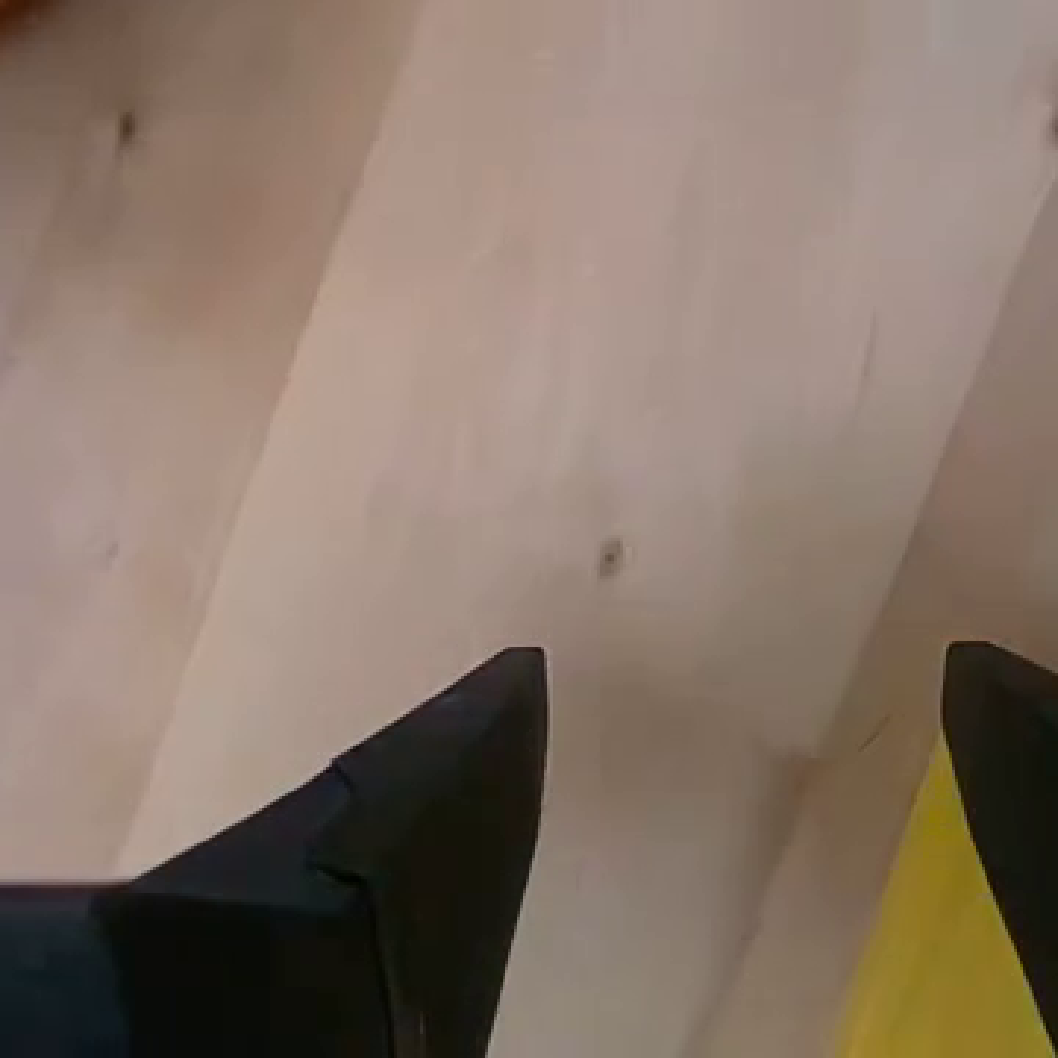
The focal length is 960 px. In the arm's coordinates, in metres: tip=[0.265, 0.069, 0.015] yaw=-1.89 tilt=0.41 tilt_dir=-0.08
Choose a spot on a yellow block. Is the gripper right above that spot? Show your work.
Yellow block: pixel (936, 938)
Going straight down, the gripper lands at: (745, 684)
Offset right in the image ≈ 0.026 m
Offset up in the image ≈ -0.035 m
Image right, in the arm's axes = (cos(yaw), sin(yaw)) = (cos(-1.89), sin(-1.89)) = (-0.314, -0.949)
Image up, in the arm's axes = (-sin(yaw), cos(yaw)) = (0.949, -0.314)
Move = offset right * image right + offset up * image up = 0.026 * (-0.314, -0.949) + (-0.035) * (0.949, -0.314) = (-0.041, -0.014) m
Goal = tip + move = (0.265, 0.069) + (-0.041, -0.014) = (0.224, 0.055) m
Length of the move = sqrt((-0.041)^2 + (-0.014)^2) = 0.043 m
Lined up (within 0.02 m)? 0.043 >= 0.02, so no
